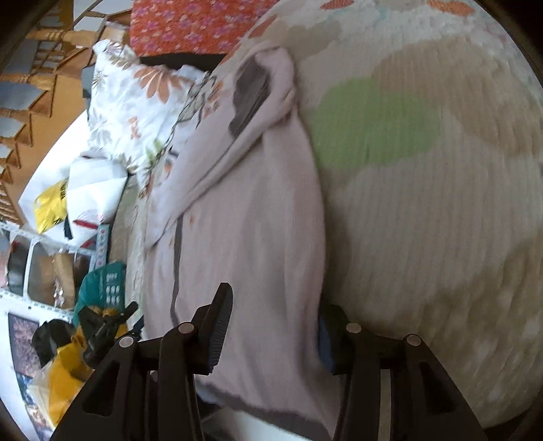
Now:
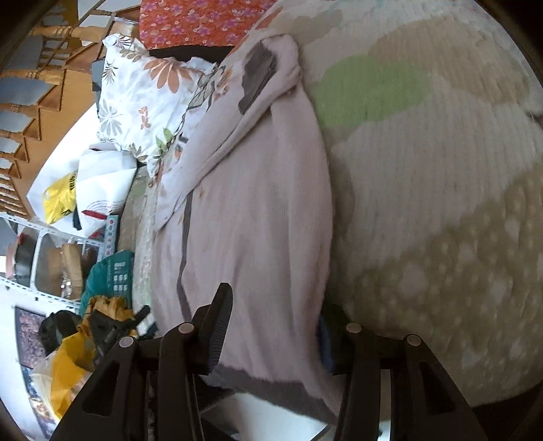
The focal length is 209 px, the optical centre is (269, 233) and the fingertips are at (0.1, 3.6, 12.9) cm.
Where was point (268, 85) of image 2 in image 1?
[260, 110]
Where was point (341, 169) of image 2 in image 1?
[338, 218]
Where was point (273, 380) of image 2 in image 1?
[268, 409]
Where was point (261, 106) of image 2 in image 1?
[253, 133]
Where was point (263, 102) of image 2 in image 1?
[255, 129]
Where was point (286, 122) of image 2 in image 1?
[279, 156]
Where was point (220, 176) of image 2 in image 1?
[211, 204]
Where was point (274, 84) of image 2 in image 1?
[266, 110]
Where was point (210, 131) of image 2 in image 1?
[201, 150]
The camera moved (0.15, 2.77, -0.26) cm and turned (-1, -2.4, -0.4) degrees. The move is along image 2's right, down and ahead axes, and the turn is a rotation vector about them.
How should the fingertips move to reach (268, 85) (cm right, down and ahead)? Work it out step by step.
Match in image 1: (260, 110)
Lens distortion: too large to triangulate
Depth by eye ~ 16.6 cm
Right of the camera ~ -0.1 cm
Down from the camera ~ -14.3 cm
Offset = (right, down, depth) - fingertips = (-0.1, -14.3, 16.6) - (0.1, 3.6, 12.9) = (-0.2, -17.9, 3.7) cm
Between the fingers? no
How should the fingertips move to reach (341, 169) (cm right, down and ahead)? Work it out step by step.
Match in image 1: (338, 218)
Lens distortion: too large to triangulate
Depth by eye ~ 11.4 cm
Right of the camera ~ 4.3 cm
Down from the camera ~ -3.8 cm
Offset = (right, down, depth) - fingertips = (4.3, -3.8, 11.4) - (0.1, 3.6, 12.9) = (4.2, -7.4, -1.5) cm
Between the fingers? no
